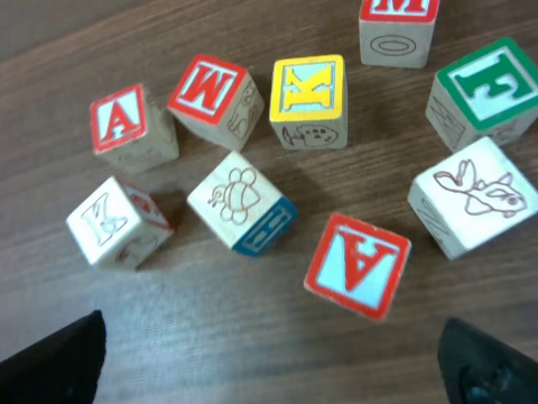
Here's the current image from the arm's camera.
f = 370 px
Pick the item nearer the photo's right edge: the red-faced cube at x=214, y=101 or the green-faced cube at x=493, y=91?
The green-faced cube.
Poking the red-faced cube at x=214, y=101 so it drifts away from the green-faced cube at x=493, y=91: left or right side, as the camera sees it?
Right.
